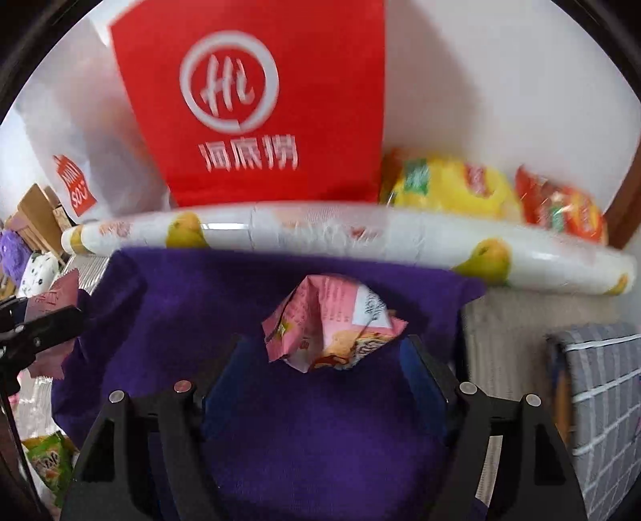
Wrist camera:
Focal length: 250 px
> Measure the purple cloth at (320, 432) to the crumpled pack at (332, 325), straight line.
(A) 7.6 cm
(B) 16.5 cm
(A)
> what is distance of the spot at (280, 219) to the camera
(A) 3.6 cm
(B) 37.9 cm
(C) 7.9 cm
(D) 17.3 cm
(D)
> Please determine how far apart the spot at (373, 82) and the spot at (280, 219) are.
(A) 11.8 cm
(B) 21.8 cm
(A)
> which one closer to camera, the spot at (450, 380) or the crumpled pack at (332, 325)?
(A) the spot at (450, 380)
(B) the crumpled pack at (332, 325)
(A)
> Please compute the straight-line distance between the spot at (416, 475) and the spot at (227, 104).
(A) 13.9 cm
(B) 28.3 cm
(B)
> Find the distance between the purple cloth at (320, 432) and the camera.
(A) 6.4 cm
(B) 13.4 cm
(B)
